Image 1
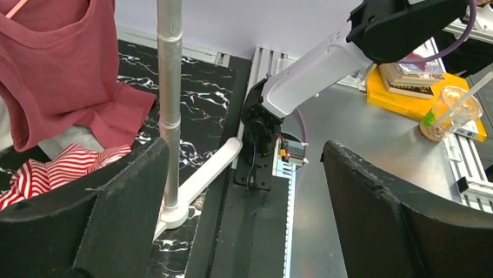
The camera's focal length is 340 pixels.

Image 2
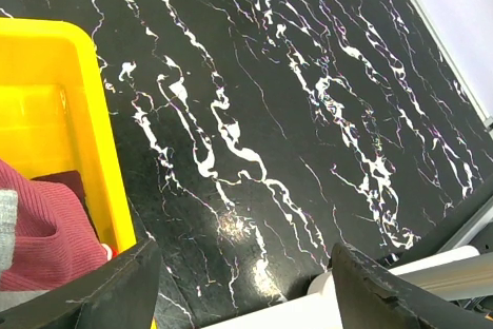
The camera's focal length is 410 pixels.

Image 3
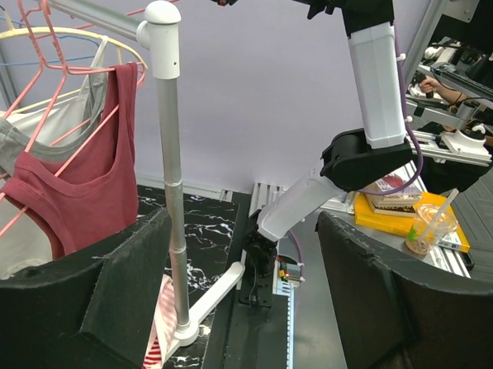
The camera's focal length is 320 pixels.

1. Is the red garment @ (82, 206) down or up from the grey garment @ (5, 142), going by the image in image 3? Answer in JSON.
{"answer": "down"}
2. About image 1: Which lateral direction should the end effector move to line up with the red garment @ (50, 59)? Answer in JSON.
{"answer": "left"}
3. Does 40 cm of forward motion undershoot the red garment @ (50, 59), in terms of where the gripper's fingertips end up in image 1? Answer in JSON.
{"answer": false}
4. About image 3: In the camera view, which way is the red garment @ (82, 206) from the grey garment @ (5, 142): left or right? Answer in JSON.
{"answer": "right"}
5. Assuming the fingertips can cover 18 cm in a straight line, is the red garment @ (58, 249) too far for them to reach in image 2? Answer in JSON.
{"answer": false}
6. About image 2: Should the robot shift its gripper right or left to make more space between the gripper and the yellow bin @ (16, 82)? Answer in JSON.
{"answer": "right"}
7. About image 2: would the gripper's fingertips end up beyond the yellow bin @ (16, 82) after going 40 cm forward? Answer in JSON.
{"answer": true}
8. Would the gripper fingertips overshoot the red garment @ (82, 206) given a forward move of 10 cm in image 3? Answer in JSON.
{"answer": false}
